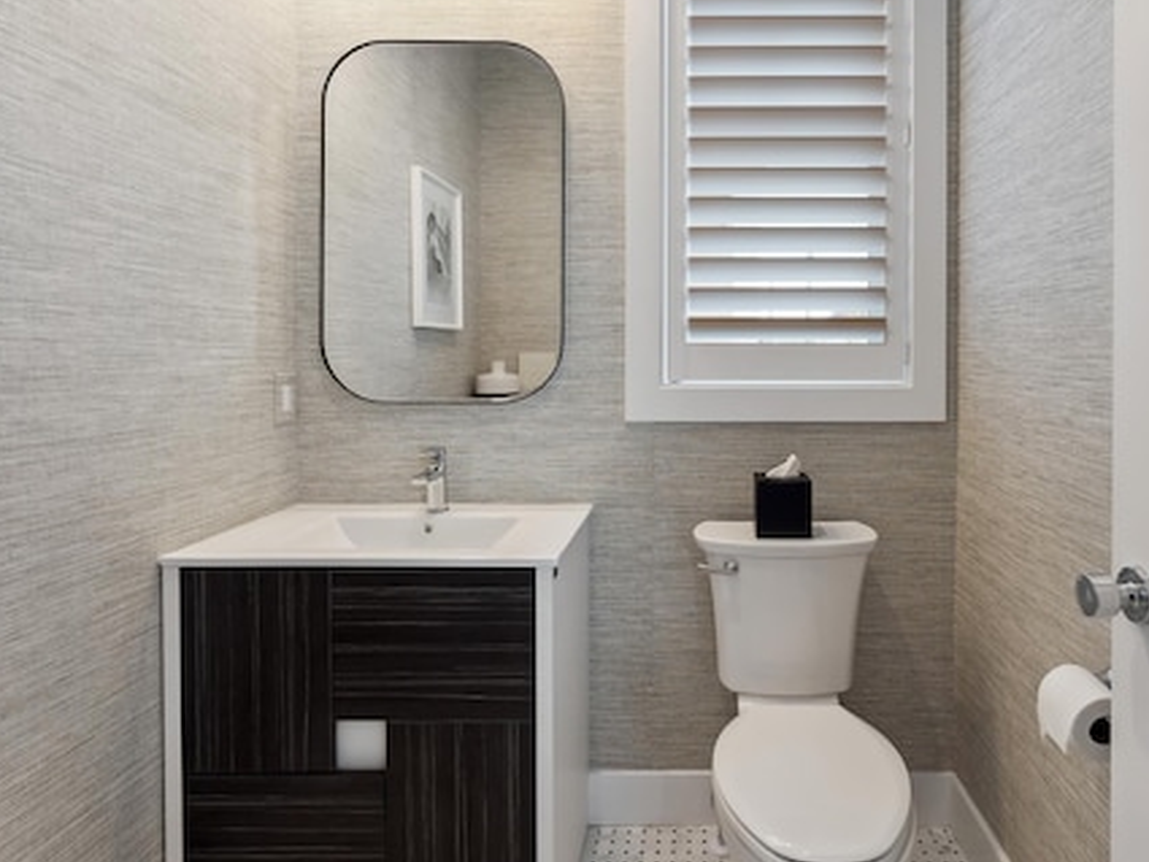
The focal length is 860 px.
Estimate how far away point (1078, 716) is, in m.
1.039
